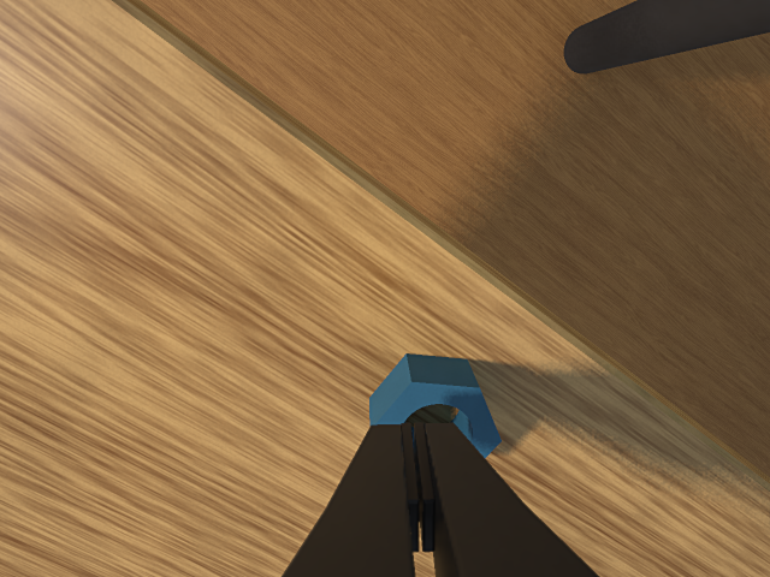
> In the gripper's own frame, what is the left/right and up/down move toward the nut? (in millimeters) Use a full sentence.
You point straight at the nut after moving 6 mm to the right and 5 mm up.
> State the lateral offset of the surface at (46, 553) with respect to the gripper tips. (in millimeters) Use a full sentence.
Measured left/right from the fingertips, the surface at (46, 553) sits 120 mm to the left.
> How far must the jaws travel forward to reach the level of the surface at (46, 553)? (in millimeters) Use a full sentence.
Projected onto the approach axis, the distance from the fingertips to the surface at (46, 553) comes to 31 mm.
> Quick one: is the surface at (603, 527) leftward of the tool tip?
No
